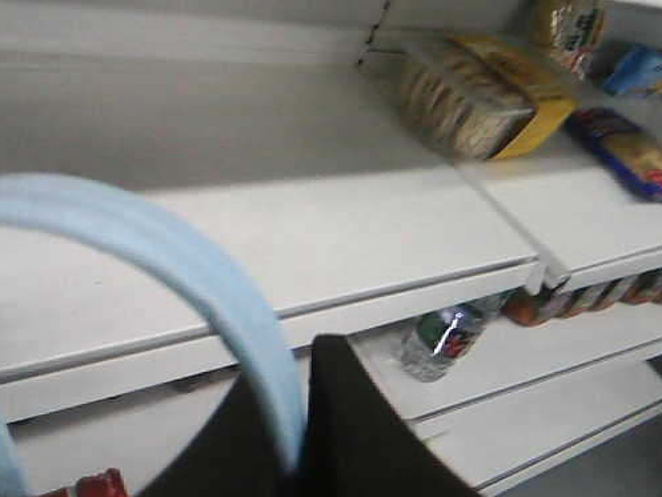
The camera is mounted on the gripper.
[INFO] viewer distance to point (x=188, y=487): 7.2 cm
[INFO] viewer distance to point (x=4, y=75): 54.1 cm
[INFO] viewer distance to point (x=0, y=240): 43.2 cm
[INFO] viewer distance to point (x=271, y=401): 9.2 cm
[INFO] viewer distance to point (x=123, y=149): 53.7 cm
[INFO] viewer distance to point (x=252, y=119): 63.8 cm
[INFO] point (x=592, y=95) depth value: 98.1 cm
